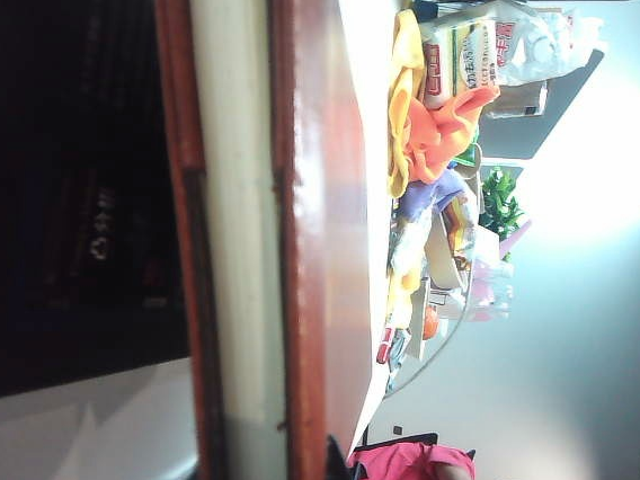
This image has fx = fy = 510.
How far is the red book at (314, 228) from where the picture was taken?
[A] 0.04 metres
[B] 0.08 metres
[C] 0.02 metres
B
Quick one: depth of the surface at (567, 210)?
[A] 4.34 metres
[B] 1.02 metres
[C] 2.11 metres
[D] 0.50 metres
A
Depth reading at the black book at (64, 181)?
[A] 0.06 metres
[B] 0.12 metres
B
